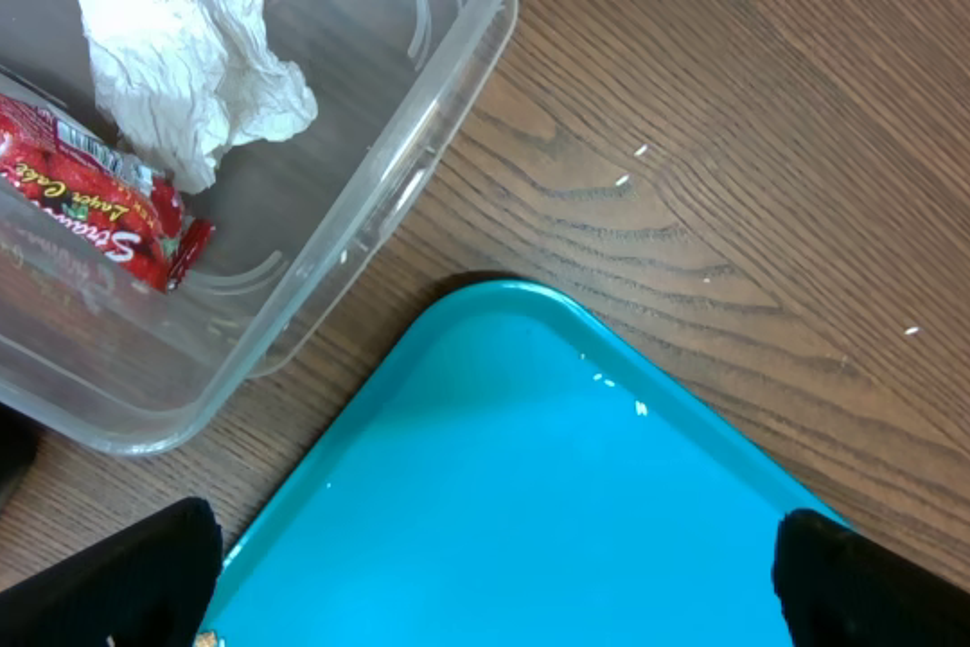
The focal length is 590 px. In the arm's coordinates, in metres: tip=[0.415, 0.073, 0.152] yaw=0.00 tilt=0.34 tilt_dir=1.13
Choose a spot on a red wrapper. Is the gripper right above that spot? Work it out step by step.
Red wrapper: pixel (56, 171)
Going straight down, the gripper lands at: (441, 351)
Gap right in the picture ≈ -0.127 m
Gap up in the picture ≈ 0.067 m
Picture right, in the arm's axes = (cos(yaw), sin(yaw)) = (cos(0.00), sin(0.00)) = (1.000, 0.000)
Picture up, in the arm's axes = (-sin(yaw), cos(yaw)) = (0.000, 1.000)
Move = gap right × picture right + gap up × picture up = -0.127 × (1.000, 0.000) + 0.067 × (0.000, 1.000) = (-0.127, 0.067) m
New position = tip + move = (0.415, 0.073) + (-0.127, 0.067) = (0.288, 0.140) m
Length of the move = √((-0.127)² + 0.067²) = 0.144 m
Lined up (within 0.02 m)? 0.144 ≥ 0.02, so no
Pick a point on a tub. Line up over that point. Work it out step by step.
Tub: pixel (372, 198)
Going straight down, the gripper lands at: (441, 351)
Gap right in the picture ≈ -0.021 m
Gap up in the picture ≈ 0.056 m
Picture right, in the arm's axes = (cos(yaw), sin(yaw)) = (cos(0.00), sin(0.00)) = (1.000, 0.000)
Picture up, in the arm's axes = (-sin(yaw), cos(yaw)) = (0.000, 1.000)
Move = gap right × picture right + gap up × picture up = -0.021 × (1.000, 0.000) + 0.056 × (0.000, 1.000) = (-0.021, 0.056) m
New position = tip + move = (0.415, 0.073) + (-0.021, 0.056) = (0.394, 0.129) m
Length of the move = √((-0.021)² + 0.056²) = 0.060 m
Lined up to begin with (within 0.02 m)? 0.060 ≥ 0.02, so no
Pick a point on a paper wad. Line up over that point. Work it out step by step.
Paper wad: pixel (193, 81)
Going straight down, the gripper lands at: (441, 351)
Gap right in the picture ≈ -0.078 m
Gap up in the picture ≈ 0.094 m
Picture right, in the arm's axes = (cos(yaw), sin(yaw)) = (cos(0.00), sin(0.00)) = (1.000, 0.000)
Picture up, in the arm's axes = (-sin(yaw), cos(yaw)) = (0.000, 1.000)
Move = gap right × picture right + gap up × picture up = -0.078 × (1.000, 0.000) + 0.094 × (0.000, 1.000) = (-0.078, 0.094) m
New position = tip + move = (0.415, 0.073) + (-0.078, 0.094) = (0.337, 0.167) m
Length of the move = √((-0.078)² + 0.094²) = 0.122 m
Lined up to begin with (within 0.02 m)? 0.122 ≥ 0.02, so no
